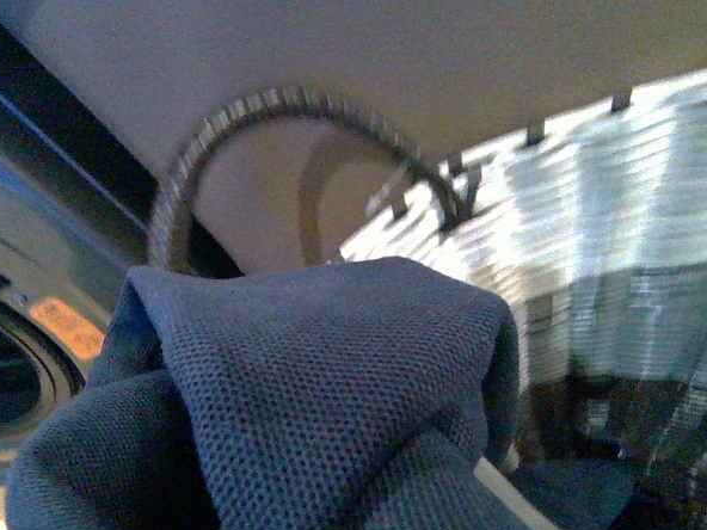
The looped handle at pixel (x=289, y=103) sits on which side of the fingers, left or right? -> In this image, the looped handle at pixel (x=289, y=103) sits on the gripper's left.
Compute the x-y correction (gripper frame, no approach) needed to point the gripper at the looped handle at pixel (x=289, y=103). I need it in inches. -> To center the looped handle at pixel (x=289, y=103) on the tool axis, the gripper moves 0.8 in left and 1.7 in up.
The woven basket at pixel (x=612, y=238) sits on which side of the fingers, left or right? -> In this image, the woven basket at pixel (x=612, y=238) sits on the gripper's right.
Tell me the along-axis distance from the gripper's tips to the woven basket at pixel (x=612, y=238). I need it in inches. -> The forward offset of the woven basket at pixel (x=612, y=238) from the gripper's fingertips along the approach axis is 6.2 in.
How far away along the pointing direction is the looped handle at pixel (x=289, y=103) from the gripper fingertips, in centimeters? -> Depth-wise, along the approach, the looped handle at pixel (x=289, y=103) lies in front of the fingers by 10.9 cm.
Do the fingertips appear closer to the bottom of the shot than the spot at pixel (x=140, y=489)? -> No.
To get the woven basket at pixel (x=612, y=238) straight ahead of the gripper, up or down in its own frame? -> For pointing at the woven basket at pixel (x=612, y=238), the required vertical shift in the tool frame is down.
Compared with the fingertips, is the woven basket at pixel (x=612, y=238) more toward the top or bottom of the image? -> The woven basket at pixel (x=612, y=238) is nearer the top of the image than the fingertips.
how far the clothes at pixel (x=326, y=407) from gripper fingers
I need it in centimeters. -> From the fingertips, the distance to the clothes at pixel (x=326, y=407) comes to 4.2 cm.
